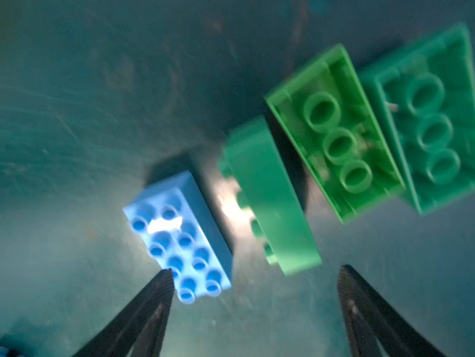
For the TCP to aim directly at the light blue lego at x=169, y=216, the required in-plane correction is 3.6 cm left and 2.5 cm up.
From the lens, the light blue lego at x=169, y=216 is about 9.5 cm away.
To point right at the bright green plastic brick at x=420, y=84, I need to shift 6.7 cm right and 7.9 cm up.
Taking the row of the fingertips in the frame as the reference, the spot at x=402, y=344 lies below it.
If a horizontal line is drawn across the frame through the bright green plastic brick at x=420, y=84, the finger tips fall below it.
